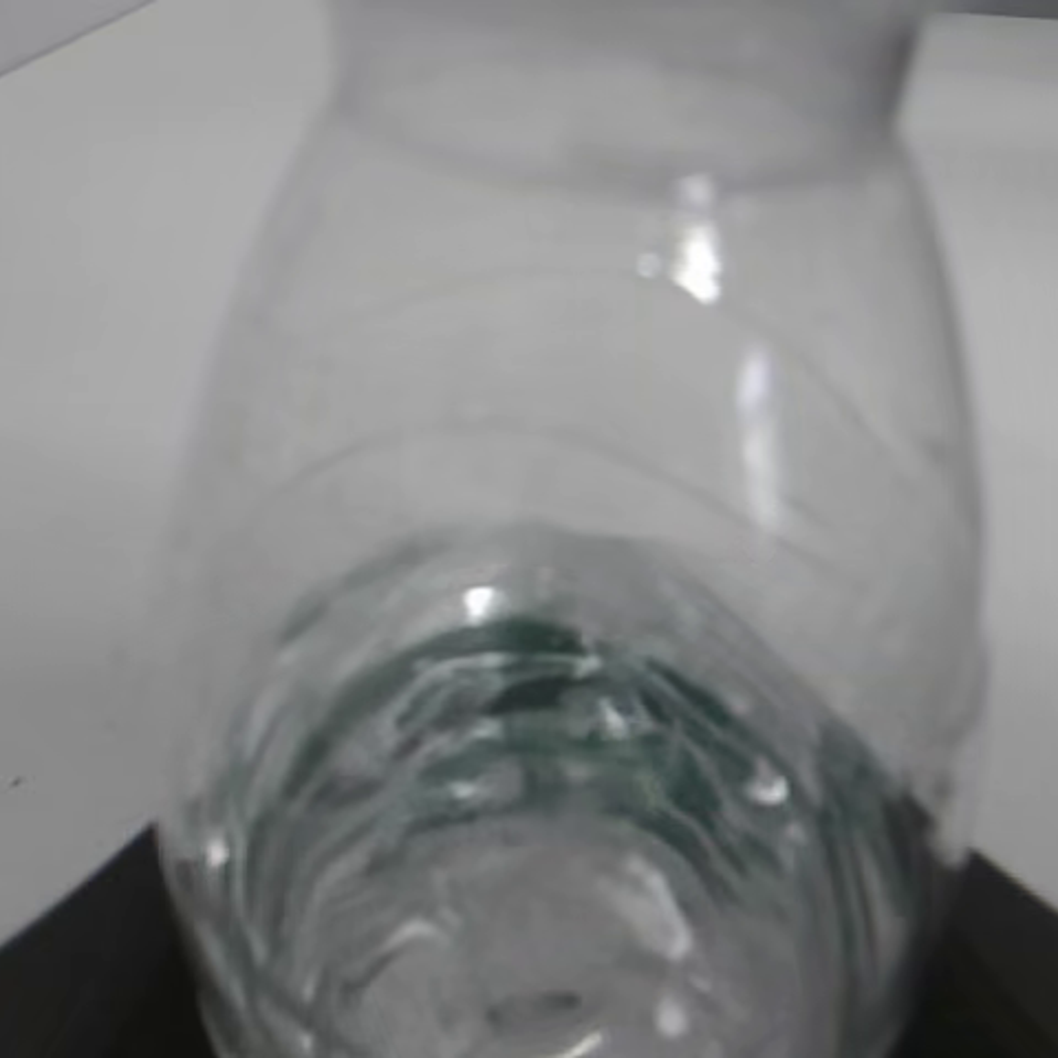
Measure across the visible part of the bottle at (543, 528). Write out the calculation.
Actual span ≈ 19.9 cm
Endpoints: (179, 528), (979, 528)
Apparent span = 979 - 179 = 800 px
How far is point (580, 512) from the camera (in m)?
0.27
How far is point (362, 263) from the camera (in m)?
0.37
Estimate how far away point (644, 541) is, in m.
0.26
